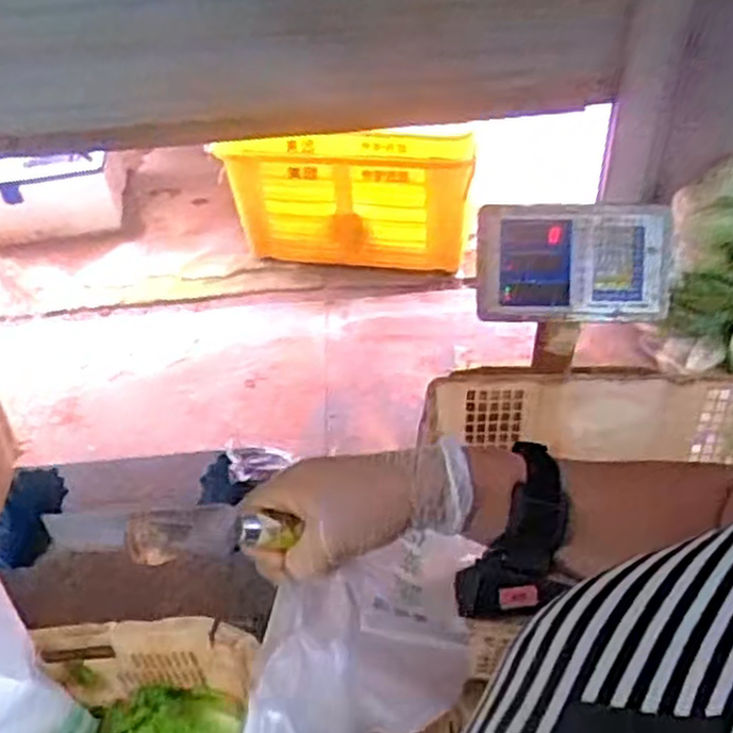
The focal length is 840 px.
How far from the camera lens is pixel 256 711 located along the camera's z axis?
427 millimetres

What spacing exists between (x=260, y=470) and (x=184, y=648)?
57.0 cm

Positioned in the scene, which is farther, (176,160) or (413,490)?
(176,160)

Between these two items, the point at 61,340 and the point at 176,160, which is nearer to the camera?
the point at 61,340

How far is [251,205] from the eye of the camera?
2.17m

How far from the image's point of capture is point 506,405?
1.08m

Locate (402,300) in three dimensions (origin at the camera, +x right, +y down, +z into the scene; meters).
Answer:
(0.095, -0.173, 2.211)

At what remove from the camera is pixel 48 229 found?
2.43 m

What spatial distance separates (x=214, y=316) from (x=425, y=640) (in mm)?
1820

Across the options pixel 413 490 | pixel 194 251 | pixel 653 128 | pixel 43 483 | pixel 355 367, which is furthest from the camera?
pixel 194 251

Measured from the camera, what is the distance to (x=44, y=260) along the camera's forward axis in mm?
2410

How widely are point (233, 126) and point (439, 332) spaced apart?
698 millimetres

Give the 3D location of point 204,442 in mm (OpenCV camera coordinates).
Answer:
(-377, 176, 1955)

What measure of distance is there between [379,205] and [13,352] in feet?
3.21

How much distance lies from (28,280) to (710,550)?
7.398ft

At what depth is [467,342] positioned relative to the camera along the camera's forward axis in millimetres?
2088

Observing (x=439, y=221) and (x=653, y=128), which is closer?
(x=653, y=128)

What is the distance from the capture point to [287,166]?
6.709 ft

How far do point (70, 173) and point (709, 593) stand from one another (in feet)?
7.73

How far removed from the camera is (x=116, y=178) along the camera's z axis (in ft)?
8.05

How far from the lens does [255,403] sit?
2.00 m

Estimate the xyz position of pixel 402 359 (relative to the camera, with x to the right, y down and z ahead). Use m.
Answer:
(0.089, -0.018, 2.070)

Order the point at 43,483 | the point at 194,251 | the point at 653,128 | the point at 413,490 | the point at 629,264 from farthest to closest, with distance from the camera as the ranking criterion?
the point at 194,251 > the point at 653,128 > the point at 43,483 > the point at 629,264 > the point at 413,490
